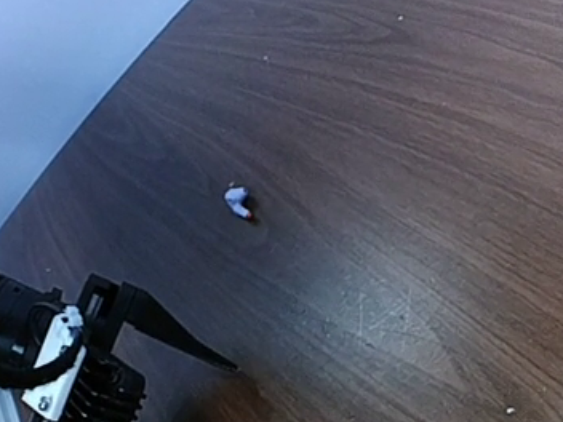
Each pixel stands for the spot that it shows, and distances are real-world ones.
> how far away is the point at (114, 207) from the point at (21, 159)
284 mm.
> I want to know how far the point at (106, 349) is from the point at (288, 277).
128 mm.
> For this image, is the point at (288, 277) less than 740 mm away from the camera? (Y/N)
Y.
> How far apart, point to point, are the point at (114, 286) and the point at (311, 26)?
336 mm.
